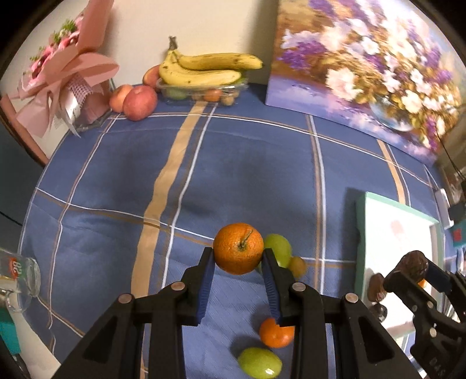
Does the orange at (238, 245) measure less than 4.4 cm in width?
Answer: yes
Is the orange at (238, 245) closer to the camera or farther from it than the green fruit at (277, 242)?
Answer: closer
